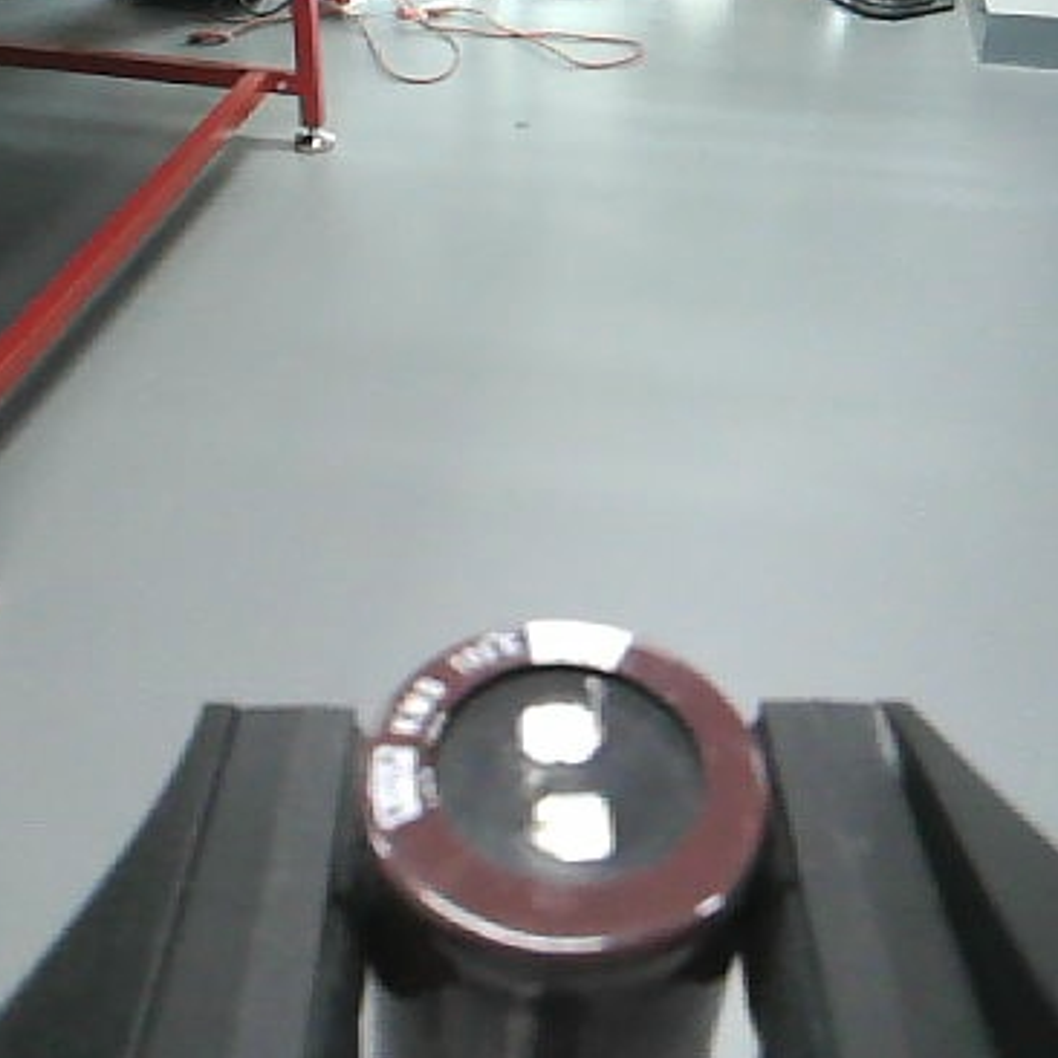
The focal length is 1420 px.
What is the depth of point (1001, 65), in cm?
322.8
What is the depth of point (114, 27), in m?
3.207
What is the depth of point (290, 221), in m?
2.475
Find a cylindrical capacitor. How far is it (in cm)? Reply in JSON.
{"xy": [565, 799], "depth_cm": 10.3}
